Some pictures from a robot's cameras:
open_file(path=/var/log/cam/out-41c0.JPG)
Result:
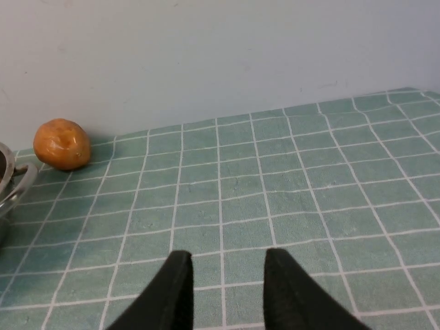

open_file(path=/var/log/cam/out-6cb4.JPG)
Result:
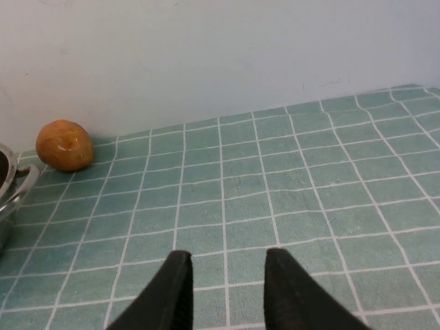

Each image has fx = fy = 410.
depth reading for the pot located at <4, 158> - 37.8 centimeters
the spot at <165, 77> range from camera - 51.8 centimeters
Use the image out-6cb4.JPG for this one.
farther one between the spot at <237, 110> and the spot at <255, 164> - The spot at <237, 110>
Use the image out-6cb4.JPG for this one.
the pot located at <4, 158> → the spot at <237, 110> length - 28.9 centimeters
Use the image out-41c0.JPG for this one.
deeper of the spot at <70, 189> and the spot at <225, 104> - The spot at <225, 104>
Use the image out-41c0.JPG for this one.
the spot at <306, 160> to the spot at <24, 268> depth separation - 8.3 centimeters
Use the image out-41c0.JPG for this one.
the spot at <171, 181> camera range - 44.6 centimeters
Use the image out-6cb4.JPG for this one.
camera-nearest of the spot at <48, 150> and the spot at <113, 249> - The spot at <113, 249>
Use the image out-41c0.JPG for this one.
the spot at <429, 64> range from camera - 52.5 centimeters
